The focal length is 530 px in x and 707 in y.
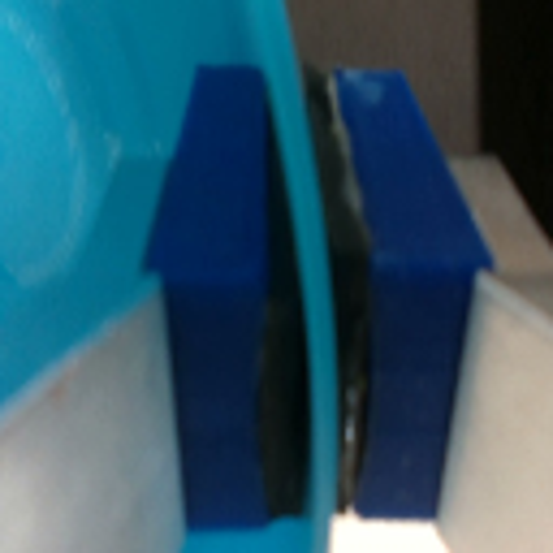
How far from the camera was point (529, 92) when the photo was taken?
1.840 ft

